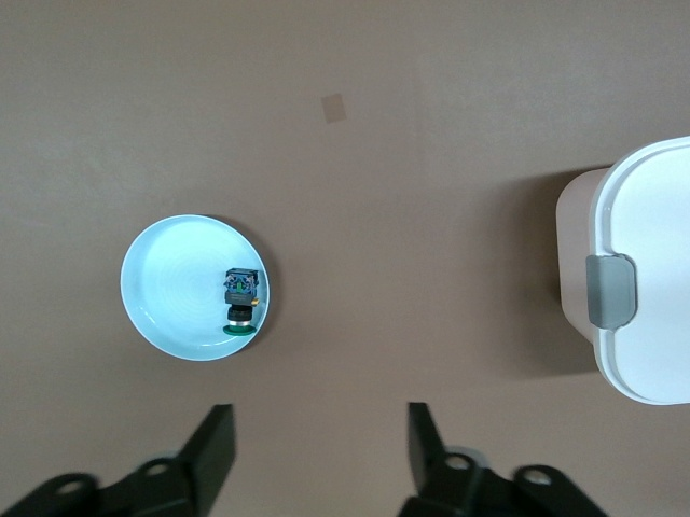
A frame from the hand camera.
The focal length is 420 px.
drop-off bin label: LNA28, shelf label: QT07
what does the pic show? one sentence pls A top-down view of a light blue dish with a small toy-like item in it and a white-lidded container off to the right, with black gripper fingers in the foreground.
Does the gap between the lens and the spot at (160, 18) exceed 36 in? Reply YES or NO. NO.
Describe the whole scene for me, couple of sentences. A beige surface holds a round pale blue plate with a small dark figure-like object lying on it. To the right is a pale container with a white lid and a grey latch, cut off by the frame edge. Two black gripper fingers reach in from the bottom.
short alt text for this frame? Robot gripper above a plate and container
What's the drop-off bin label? The drop-off bin label is LNA28.
